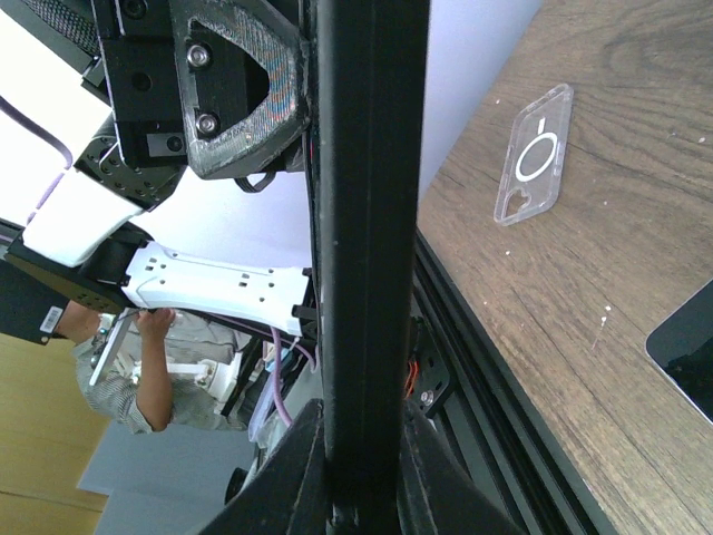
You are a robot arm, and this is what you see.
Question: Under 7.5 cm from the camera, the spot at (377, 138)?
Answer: yep

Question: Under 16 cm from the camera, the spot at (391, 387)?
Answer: yep

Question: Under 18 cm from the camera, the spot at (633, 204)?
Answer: nope

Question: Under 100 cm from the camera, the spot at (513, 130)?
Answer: yep

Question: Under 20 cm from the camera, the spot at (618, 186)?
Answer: nope

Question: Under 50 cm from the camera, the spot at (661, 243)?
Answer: yep

